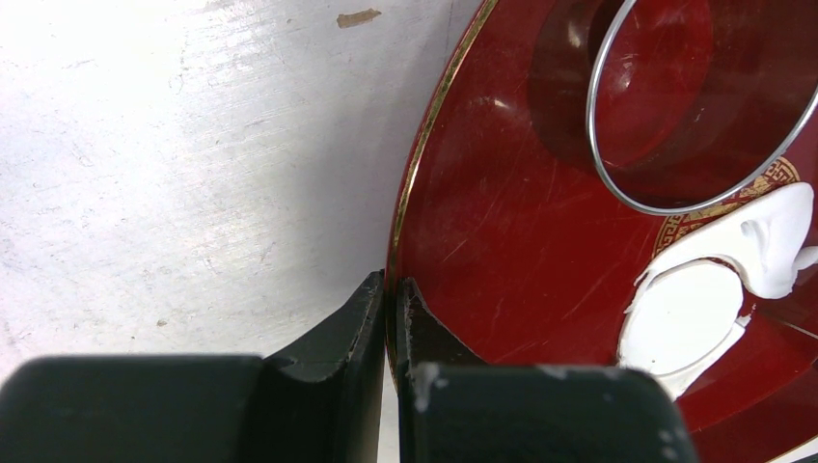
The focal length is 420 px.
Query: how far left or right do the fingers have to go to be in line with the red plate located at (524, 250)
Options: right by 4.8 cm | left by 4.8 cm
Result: right by 4.8 cm
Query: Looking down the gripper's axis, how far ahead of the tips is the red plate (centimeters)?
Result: 1.1 cm
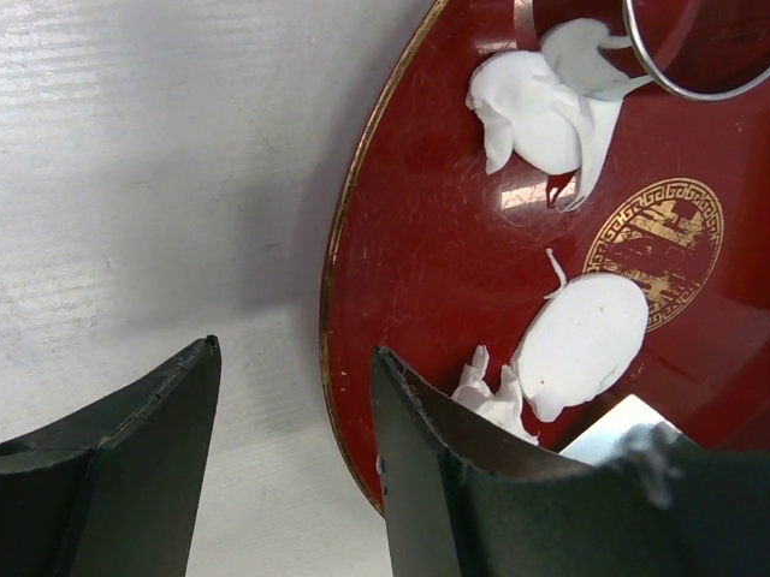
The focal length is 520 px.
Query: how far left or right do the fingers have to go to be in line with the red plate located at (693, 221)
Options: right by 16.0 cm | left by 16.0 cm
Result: right by 16.0 cm
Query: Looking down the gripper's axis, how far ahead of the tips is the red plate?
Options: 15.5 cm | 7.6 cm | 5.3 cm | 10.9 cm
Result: 7.6 cm
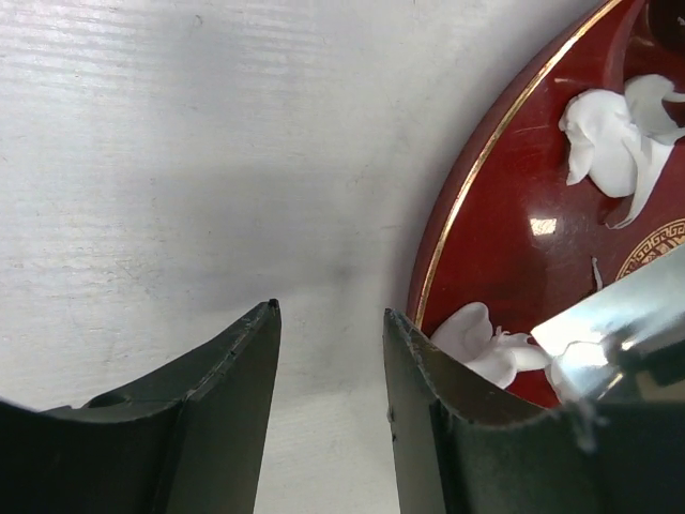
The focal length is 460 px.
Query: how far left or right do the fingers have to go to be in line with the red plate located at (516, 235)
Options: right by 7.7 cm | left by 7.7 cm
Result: right by 7.7 cm
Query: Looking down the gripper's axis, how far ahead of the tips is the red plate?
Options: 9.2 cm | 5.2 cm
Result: 5.2 cm
